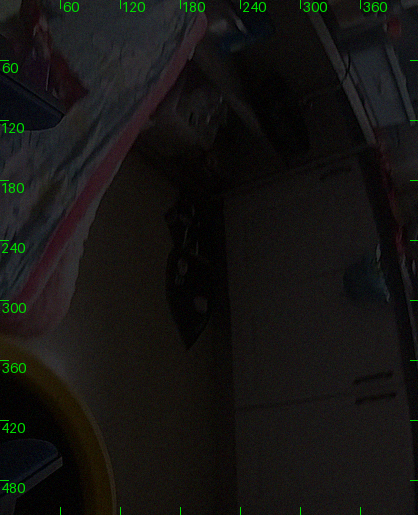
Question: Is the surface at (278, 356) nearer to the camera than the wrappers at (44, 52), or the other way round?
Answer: the wrappers at (44, 52)

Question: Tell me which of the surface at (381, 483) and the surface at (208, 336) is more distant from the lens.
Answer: the surface at (208, 336)

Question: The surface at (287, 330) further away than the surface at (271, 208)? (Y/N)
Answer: N

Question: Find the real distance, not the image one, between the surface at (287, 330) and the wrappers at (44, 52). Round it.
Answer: 4 ft

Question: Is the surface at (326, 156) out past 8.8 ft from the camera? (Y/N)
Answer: N

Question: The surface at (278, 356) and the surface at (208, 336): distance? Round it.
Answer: 1 ft

